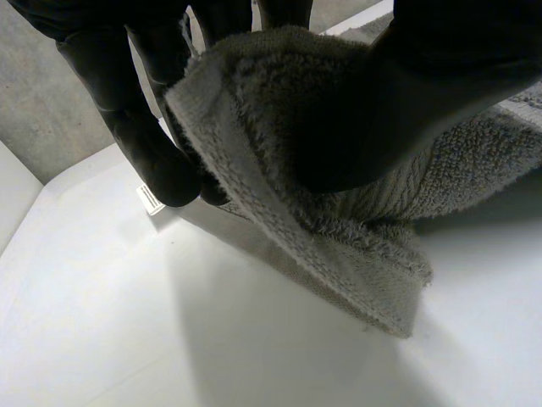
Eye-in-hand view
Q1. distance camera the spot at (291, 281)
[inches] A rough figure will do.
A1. 7in.

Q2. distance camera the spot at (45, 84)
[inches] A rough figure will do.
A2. 22in.

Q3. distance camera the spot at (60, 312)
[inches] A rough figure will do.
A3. 9in.

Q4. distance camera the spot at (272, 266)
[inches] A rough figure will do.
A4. 7in.

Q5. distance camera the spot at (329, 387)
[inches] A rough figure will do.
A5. 5in.

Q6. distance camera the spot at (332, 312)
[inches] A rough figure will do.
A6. 6in.

